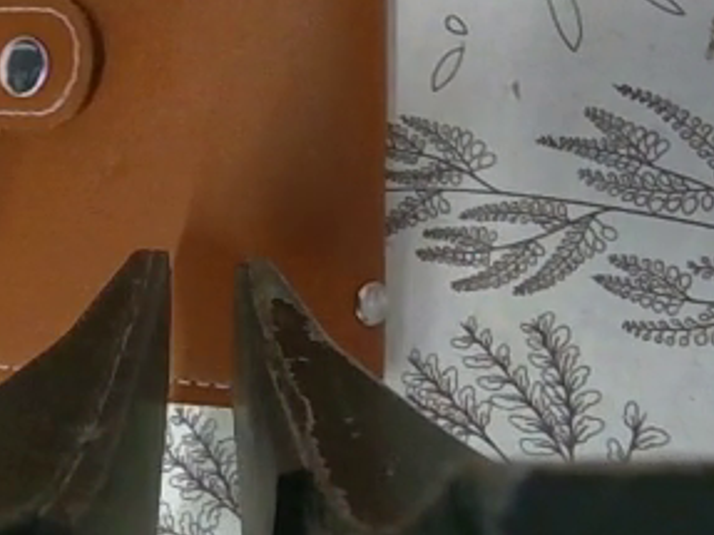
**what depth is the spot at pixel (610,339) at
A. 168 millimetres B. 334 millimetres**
A. 168 millimetres

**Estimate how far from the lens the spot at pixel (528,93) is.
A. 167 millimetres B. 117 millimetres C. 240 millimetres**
A. 167 millimetres

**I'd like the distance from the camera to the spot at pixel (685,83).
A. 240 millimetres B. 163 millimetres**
B. 163 millimetres

